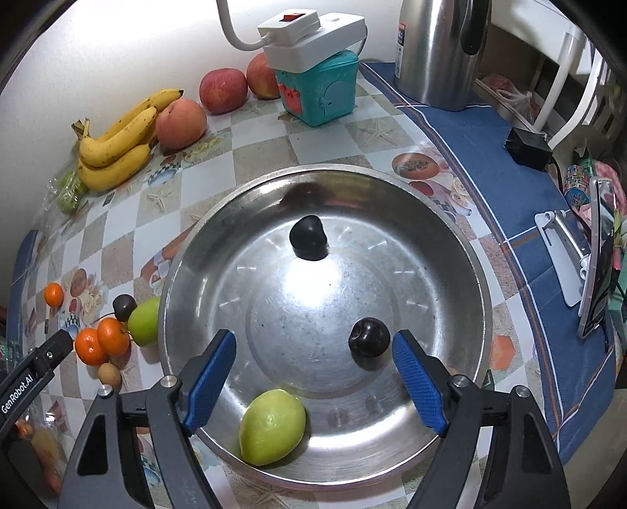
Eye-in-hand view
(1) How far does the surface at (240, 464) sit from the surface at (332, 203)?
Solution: Looks like 0.206 m.
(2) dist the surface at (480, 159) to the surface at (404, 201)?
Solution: Just about 0.160 m.
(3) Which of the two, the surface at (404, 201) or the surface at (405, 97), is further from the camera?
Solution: The surface at (405, 97), I'd say.
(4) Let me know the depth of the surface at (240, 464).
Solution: Maybe 0.109 m.
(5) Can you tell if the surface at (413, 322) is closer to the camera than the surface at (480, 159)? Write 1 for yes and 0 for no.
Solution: 1
